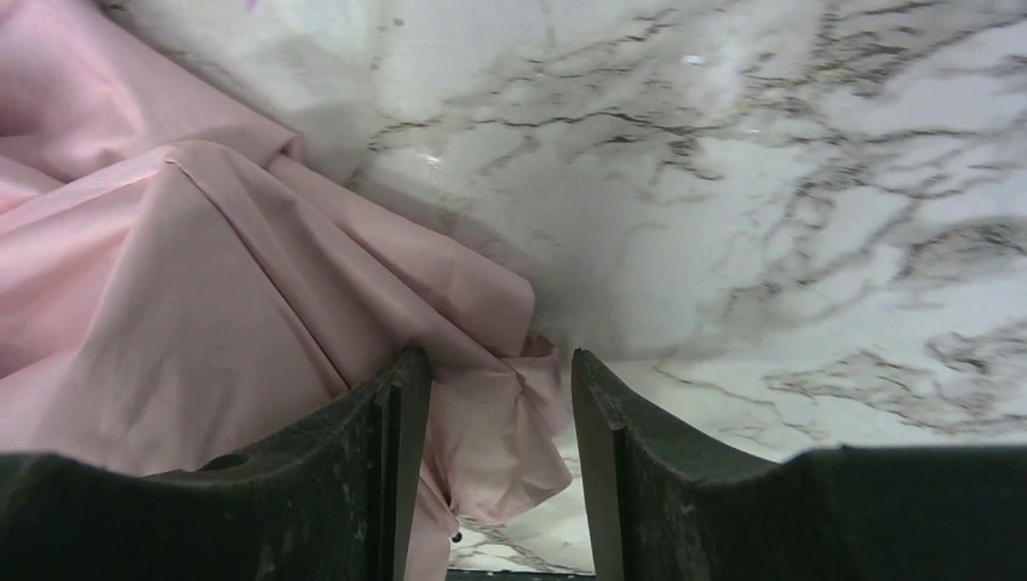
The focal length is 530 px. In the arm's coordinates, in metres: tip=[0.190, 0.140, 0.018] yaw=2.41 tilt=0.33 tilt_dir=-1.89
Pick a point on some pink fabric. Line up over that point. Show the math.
Pink fabric: at (219, 287)
Where the gripper would land: (498, 360)
Offset right in the image: about -0.061 m
Offset up in the image: about 0.032 m
Image right, in the arm's axes = (cos(yaw), sin(yaw)) = (cos(2.41), sin(2.41)) = (-0.744, 0.668)
Image up, in the arm's axes = (-sin(yaw), cos(yaw)) = (-0.668, -0.744)
Move = offset right * image right + offset up * image up = -0.061 * (-0.744, 0.668) + 0.032 * (-0.668, -0.744) = (0.024, -0.065) m
Target = tip + move = (0.190, 0.140) + (0.024, -0.065) = (0.214, 0.075) m
Distance to move = sqrt(0.024^2 + (-0.065)^2) = 0.069 m
Lined up already (within 0.02 m)? 0.069 >= 0.02, so no
